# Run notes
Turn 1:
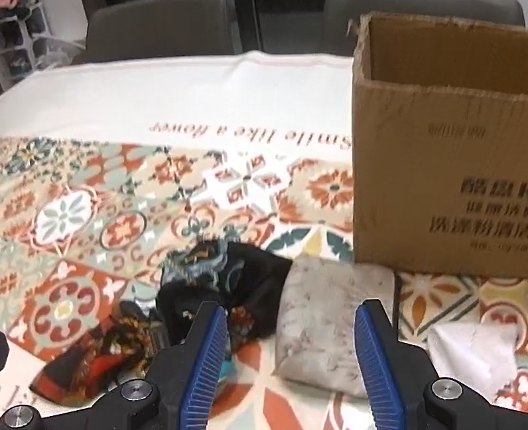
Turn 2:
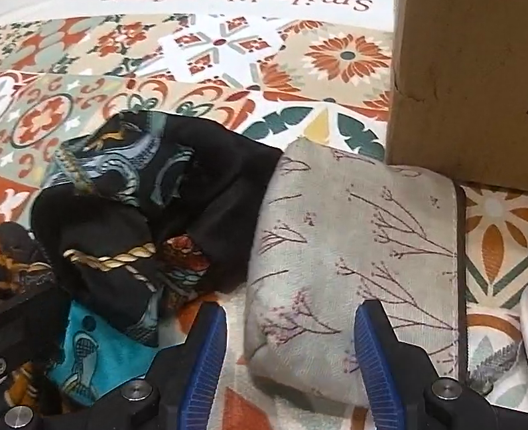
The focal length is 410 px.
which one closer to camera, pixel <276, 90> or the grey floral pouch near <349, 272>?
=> The grey floral pouch near <349, 272>
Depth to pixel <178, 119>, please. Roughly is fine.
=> 149 millimeters
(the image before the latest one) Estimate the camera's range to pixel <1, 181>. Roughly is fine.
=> 504 millimeters
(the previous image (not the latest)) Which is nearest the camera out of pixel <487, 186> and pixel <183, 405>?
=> Pixel <183, 405>
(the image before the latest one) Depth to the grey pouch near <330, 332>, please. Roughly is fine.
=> 247 millimeters
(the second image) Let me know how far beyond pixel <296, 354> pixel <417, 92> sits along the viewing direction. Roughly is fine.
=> 25 millimeters
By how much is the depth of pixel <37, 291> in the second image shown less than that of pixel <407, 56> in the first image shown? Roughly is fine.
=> 196 millimeters
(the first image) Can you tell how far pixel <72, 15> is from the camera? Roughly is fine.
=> 1714 millimeters
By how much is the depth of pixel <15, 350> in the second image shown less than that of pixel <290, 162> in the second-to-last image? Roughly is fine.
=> 330 millimeters
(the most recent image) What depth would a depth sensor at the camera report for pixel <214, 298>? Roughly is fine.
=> 154 millimeters
